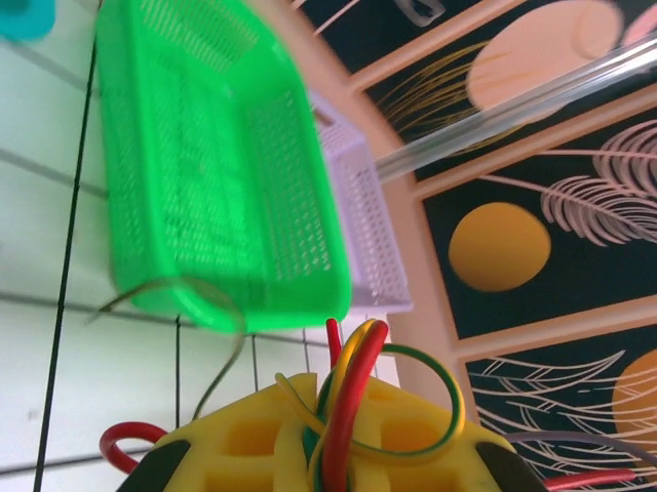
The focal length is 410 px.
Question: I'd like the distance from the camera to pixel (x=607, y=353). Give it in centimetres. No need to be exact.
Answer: roughly 64 centimetres

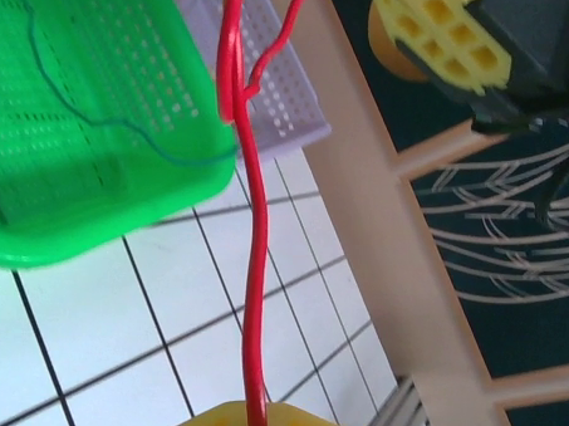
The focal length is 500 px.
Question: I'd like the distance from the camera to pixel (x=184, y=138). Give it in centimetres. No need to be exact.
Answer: roughly 40 centimetres

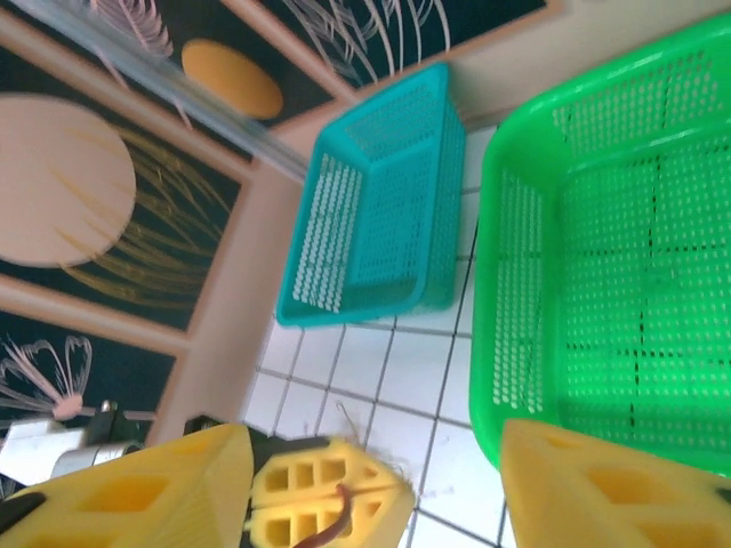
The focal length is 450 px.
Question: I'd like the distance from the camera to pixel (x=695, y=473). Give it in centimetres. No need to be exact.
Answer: roughly 7 centimetres

